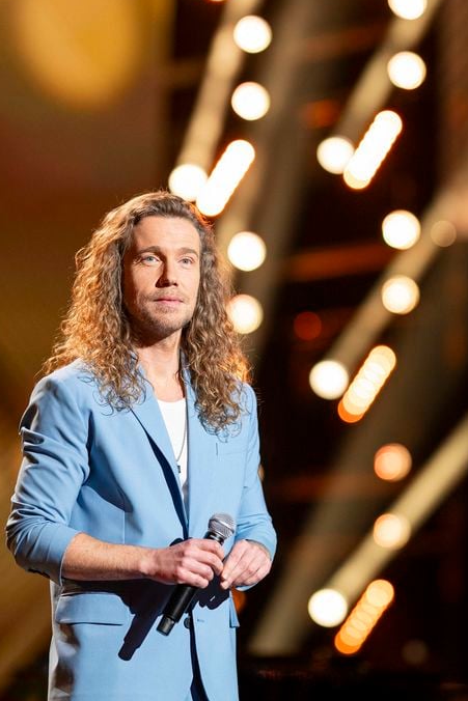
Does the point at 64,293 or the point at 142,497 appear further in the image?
the point at 64,293

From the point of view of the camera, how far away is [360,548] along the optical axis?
1012cm

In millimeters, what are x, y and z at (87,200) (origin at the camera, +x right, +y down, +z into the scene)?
(-549, -563, 10239)

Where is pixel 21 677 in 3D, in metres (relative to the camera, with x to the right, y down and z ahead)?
(-0.65, 1.00, 8.31)

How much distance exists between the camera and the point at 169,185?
35.1ft

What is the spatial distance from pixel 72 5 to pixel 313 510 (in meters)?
2.14

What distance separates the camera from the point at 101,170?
10.4 m

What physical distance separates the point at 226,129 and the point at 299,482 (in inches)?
57.0

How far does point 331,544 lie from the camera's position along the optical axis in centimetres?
1027

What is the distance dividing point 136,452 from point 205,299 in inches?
20.1

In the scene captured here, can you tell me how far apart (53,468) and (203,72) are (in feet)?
25.6

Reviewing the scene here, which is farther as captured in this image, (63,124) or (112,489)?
(63,124)

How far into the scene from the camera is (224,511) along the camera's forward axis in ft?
11.5

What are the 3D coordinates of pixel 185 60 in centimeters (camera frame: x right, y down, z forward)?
(-20, -120, 1129)

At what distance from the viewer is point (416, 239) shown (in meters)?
10.1

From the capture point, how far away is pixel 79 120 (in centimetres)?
1047

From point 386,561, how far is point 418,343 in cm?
82

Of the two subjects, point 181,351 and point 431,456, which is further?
point 431,456

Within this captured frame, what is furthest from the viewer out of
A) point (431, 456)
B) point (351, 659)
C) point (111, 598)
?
point (431, 456)

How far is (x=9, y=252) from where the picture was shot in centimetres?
1004

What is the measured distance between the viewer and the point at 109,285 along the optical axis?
3615mm

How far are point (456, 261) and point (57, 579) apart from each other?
691cm

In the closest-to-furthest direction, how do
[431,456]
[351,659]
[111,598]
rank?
1. [111,598]
2. [351,659]
3. [431,456]
